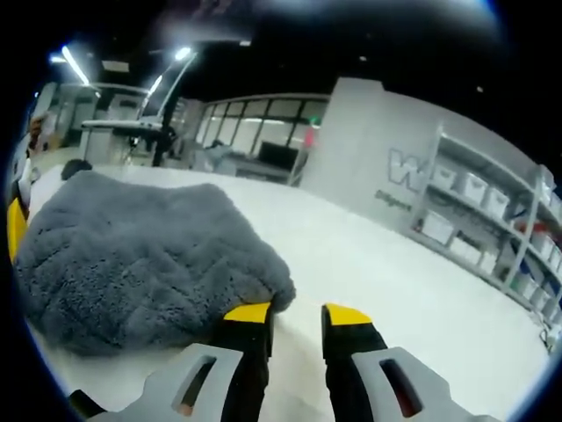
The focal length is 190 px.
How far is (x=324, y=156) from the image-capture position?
291.6 centimetres

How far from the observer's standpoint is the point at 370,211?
2576 millimetres

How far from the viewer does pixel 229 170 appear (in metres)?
2.115

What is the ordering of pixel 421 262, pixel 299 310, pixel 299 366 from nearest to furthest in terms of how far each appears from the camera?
pixel 299 366
pixel 299 310
pixel 421 262

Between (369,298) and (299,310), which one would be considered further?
(369,298)

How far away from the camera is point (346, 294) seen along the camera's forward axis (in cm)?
21.1

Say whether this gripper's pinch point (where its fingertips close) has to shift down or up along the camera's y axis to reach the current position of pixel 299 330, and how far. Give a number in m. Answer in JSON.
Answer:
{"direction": "down", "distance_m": 0.041}

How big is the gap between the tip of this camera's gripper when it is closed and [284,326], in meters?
0.041

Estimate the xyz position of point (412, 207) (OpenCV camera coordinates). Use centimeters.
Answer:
(167.9, -13.8, 220.8)

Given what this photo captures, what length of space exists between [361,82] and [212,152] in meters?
2.663

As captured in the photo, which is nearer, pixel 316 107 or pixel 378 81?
pixel 378 81

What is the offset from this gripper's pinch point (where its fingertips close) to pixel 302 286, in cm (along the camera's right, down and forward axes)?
(0.0, 2.4, 7.6)

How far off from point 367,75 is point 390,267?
10.898ft

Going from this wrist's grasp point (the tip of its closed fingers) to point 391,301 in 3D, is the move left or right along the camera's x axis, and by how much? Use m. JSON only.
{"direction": "right", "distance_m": 0.129}

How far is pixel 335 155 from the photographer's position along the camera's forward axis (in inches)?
110.12

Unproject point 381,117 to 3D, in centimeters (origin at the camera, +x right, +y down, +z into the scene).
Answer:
(137.1, -154.5, 231.3)

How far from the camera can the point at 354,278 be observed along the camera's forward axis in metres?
0.260

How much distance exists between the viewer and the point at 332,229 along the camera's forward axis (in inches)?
18.92

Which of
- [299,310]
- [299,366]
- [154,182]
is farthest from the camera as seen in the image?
[154,182]

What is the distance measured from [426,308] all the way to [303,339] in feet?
0.766

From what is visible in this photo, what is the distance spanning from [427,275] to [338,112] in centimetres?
305.6

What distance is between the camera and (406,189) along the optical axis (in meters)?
2.215

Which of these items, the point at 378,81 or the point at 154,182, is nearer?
the point at 154,182

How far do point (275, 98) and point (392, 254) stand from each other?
4599 mm

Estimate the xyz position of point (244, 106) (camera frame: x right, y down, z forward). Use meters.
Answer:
(-1.340, -3.105, 4.397)

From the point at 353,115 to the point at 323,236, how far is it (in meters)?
2.892

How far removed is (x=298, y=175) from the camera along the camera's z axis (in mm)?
3197
